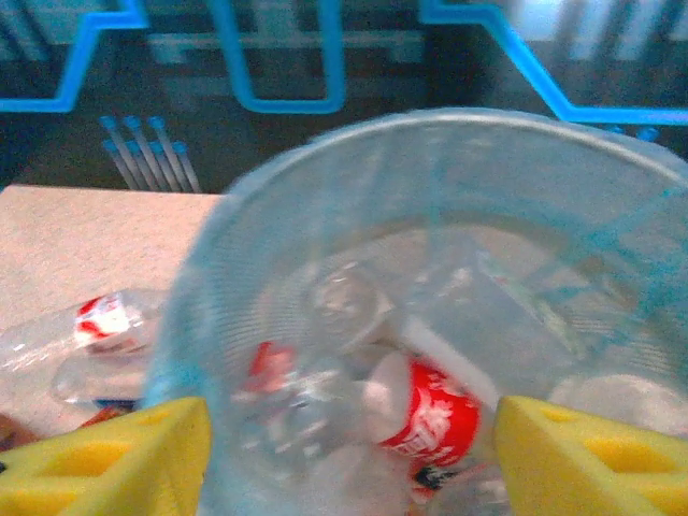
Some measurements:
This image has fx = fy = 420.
[INFO] farther object (the spot at pixel (495, 204) | the spot at pixel (362, 410)): the spot at pixel (495, 204)
[INFO] true distance the spot at pixel (362, 410) to the spot at pixel (650, 182): 196 millimeters
[INFO] more remote of the spot at pixel (553, 190) and the spot at pixel (510, 406): the spot at pixel (553, 190)
[INFO] farther of the spot at pixel (114, 52) and the spot at pixel (650, 182): the spot at pixel (114, 52)
